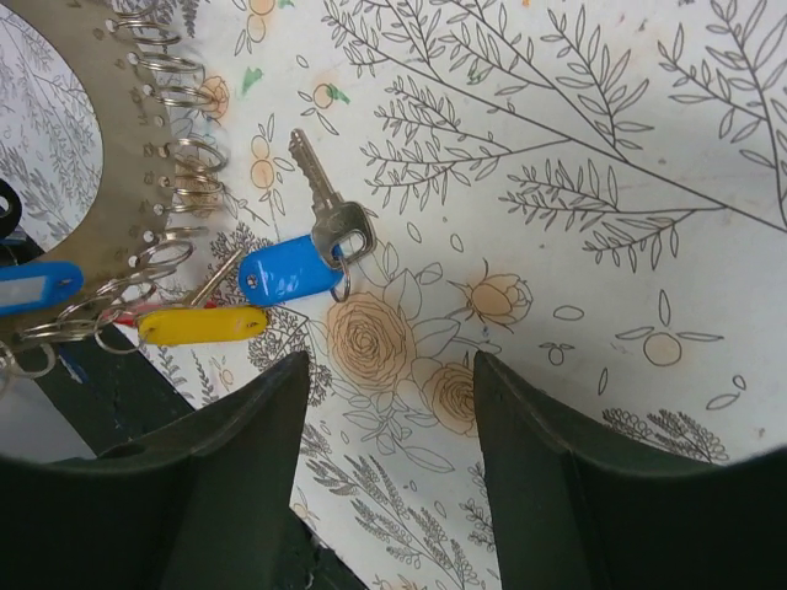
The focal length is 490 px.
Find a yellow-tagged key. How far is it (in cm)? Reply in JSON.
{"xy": [202, 323], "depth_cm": 18.9}
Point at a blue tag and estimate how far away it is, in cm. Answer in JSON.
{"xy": [31, 289], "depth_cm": 16.1}
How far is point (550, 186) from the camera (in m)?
0.132
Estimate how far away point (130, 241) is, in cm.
18.6
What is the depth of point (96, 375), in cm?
31.6
